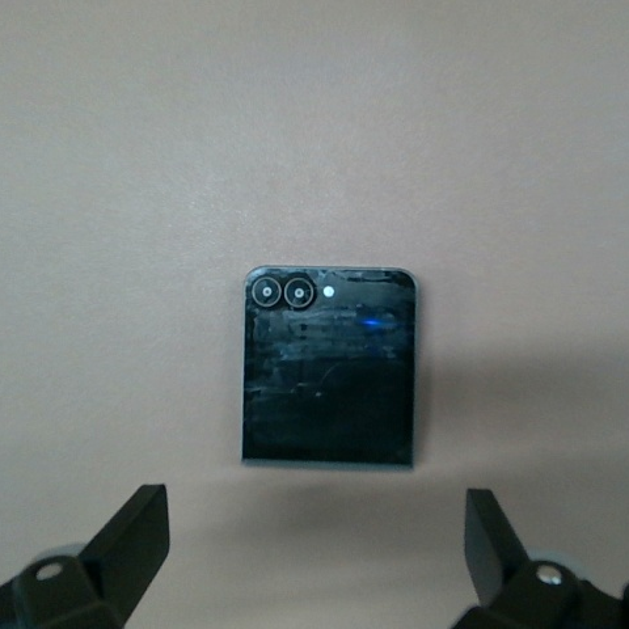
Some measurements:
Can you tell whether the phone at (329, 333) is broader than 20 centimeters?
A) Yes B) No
B)
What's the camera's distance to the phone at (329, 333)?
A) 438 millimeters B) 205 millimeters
B)
